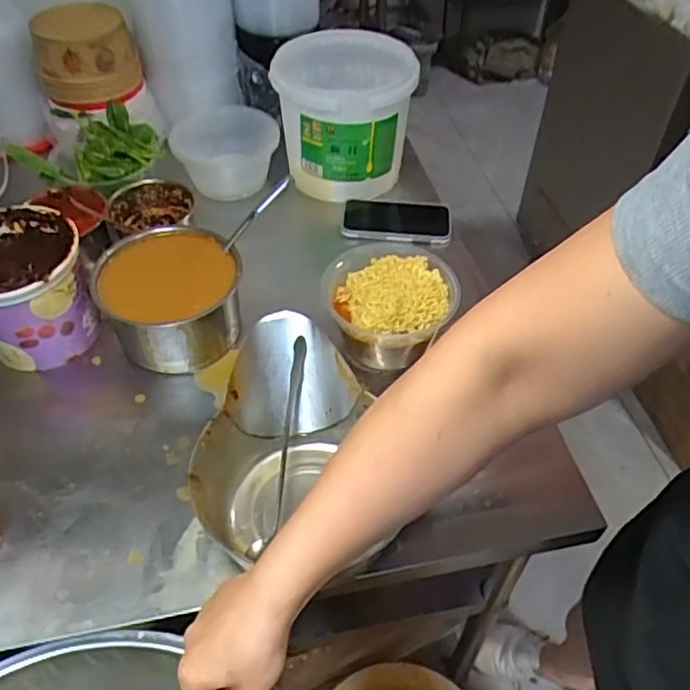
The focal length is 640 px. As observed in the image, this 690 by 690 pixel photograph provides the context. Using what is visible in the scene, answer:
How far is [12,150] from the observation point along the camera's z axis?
0.92 m

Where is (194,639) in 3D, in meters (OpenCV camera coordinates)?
(-0.108, 0.212, 0.459)

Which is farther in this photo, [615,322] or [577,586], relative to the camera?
[577,586]

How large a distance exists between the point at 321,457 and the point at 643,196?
0.47 m

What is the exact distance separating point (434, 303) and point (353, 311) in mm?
95

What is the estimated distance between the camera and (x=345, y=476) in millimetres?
398

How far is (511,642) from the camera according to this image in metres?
1.30

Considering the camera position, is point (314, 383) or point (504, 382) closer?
point (504, 382)

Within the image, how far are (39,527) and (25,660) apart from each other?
0.515ft

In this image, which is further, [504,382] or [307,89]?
[307,89]

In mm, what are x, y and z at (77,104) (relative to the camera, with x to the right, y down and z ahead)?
(-484, -434, 1148)

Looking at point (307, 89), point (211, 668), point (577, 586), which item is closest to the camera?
point (211, 668)

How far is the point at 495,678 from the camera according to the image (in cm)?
128.3

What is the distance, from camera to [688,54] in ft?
5.32

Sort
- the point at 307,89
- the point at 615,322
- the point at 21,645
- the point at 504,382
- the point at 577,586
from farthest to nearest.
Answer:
the point at 577,586 > the point at 307,89 > the point at 21,645 > the point at 504,382 > the point at 615,322

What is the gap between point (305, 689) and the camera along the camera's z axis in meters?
1.01

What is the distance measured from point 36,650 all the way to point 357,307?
18.27 inches

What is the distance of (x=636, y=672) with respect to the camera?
512mm

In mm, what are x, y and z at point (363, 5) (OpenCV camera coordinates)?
(69, -1245, 2332)

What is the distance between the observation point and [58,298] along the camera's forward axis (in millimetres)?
743

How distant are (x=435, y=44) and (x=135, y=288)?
89.91 inches

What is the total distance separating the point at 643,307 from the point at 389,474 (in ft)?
0.56

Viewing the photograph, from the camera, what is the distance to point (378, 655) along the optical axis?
1.05 m
